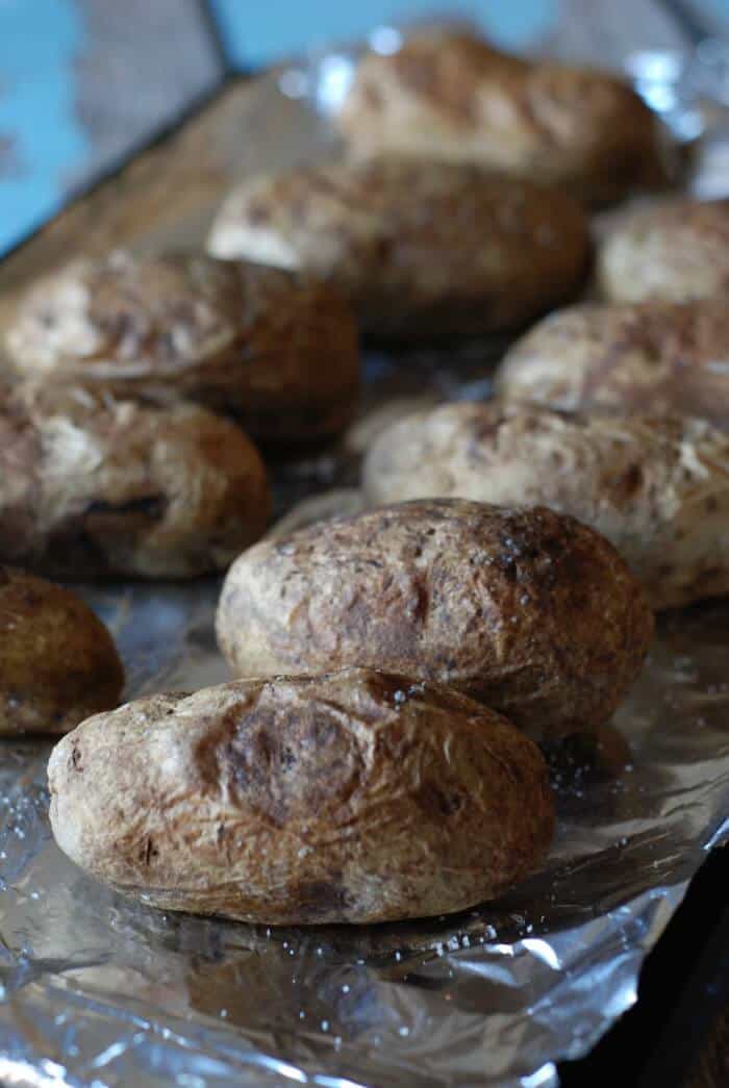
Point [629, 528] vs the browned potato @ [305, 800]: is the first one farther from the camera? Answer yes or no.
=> yes
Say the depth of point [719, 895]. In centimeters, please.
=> 49 cm
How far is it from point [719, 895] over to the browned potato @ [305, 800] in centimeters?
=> 10 cm
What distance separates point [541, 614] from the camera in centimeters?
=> 50 cm
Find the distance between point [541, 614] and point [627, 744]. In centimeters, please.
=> 6 cm
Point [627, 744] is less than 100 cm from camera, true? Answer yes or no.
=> yes
